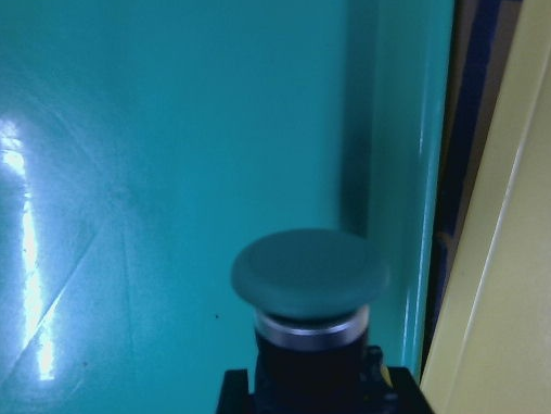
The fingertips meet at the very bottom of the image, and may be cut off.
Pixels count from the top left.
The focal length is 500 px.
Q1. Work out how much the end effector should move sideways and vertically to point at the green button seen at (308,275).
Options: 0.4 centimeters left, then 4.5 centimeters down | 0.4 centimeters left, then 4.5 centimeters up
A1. 0.4 centimeters left, then 4.5 centimeters up

